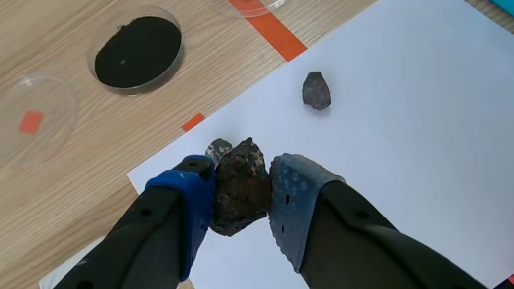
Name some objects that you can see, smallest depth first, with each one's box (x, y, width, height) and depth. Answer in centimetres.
1. black powder: [94, 16, 88, 72], 34.4 cm
2. clear petri dish: [87, 6, 97, 89], 34.4 cm

